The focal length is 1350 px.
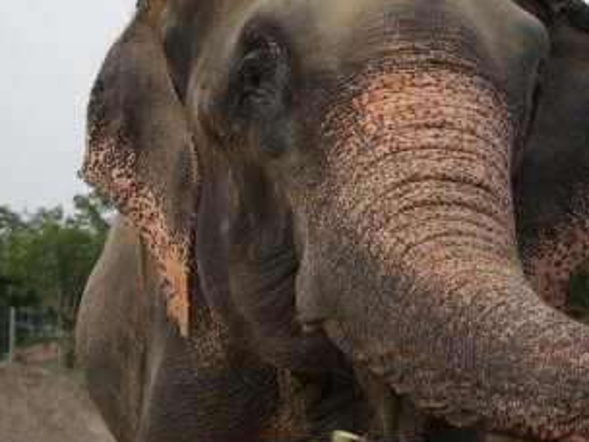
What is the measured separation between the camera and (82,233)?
2987 centimetres

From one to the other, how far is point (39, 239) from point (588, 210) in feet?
84.3

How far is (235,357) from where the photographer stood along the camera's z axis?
5.00 meters

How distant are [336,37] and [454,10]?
13.4 inches

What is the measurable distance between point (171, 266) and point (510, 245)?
5.98ft

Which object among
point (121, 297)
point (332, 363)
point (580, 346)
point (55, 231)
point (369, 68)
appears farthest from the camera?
point (55, 231)

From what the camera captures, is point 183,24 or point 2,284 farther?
point 2,284

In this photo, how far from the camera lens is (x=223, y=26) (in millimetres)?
4448

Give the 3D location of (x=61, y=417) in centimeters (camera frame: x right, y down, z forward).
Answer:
(-312, 264, 1836)

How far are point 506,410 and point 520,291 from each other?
0.31 metres

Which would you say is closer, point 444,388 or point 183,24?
point 444,388

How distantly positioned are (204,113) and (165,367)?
4.35 ft

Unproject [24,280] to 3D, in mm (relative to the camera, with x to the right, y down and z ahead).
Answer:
(-6007, 1327, 30760)

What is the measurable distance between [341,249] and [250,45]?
0.83m

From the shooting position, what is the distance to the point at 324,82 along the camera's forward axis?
3784mm

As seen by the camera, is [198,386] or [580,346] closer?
[580,346]

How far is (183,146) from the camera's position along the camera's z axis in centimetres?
473

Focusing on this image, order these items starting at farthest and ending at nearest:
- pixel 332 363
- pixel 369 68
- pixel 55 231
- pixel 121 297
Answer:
pixel 55 231
pixel 121 297
pixel 332 363
pixel 369 68

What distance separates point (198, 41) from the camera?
4.64 m

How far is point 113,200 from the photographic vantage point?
499 cm

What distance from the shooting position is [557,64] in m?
5.13

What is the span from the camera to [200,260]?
473cm

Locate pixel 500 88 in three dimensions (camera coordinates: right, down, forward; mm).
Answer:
(584, -377, 3805)
